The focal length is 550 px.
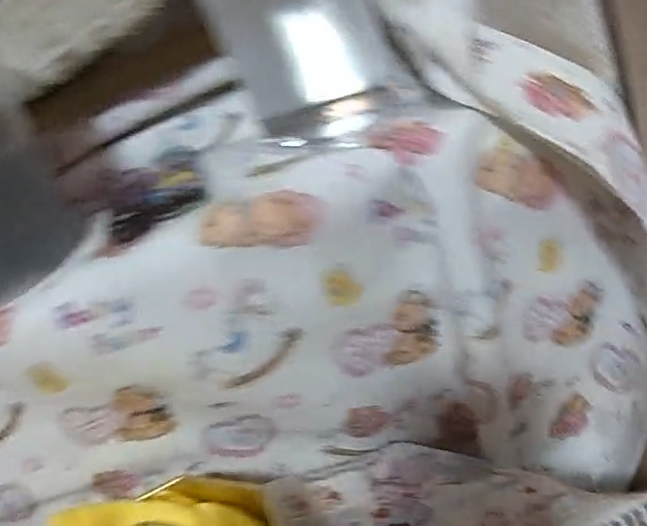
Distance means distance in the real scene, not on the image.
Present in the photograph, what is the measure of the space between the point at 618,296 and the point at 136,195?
0.249 meters

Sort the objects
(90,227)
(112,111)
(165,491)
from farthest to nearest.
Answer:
(112,111) → (90,227) → (165,491)

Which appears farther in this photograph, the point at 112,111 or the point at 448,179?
the point at 112,111

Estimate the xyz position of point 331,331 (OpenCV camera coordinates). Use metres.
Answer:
(0.003, 0.029, 0.232)

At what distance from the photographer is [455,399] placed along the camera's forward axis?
27.5 cm

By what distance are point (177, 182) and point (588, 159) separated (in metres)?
0.171

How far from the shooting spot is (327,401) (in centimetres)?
24.6

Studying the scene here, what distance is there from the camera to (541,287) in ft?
0.835

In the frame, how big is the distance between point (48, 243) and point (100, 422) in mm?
87

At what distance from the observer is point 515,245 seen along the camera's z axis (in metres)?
0.239

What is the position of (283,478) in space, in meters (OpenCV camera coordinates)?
(-0.018, 0.109, 0.264)

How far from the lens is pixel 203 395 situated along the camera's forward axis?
0.230 metres

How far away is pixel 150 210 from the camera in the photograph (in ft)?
0.728

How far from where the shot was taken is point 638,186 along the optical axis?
20.6 cm

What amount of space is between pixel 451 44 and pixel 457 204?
0.069m

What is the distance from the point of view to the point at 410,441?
0.273m

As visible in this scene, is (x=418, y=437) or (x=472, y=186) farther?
(x=418, y=437)

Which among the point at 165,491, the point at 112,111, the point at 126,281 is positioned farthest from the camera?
the point at 112,111

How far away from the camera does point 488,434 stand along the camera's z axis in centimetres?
25.3

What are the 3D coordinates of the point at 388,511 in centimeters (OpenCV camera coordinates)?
(3.4, 11.2, 23.7)

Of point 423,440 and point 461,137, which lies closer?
point 461,137

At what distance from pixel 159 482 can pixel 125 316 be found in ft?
0.331
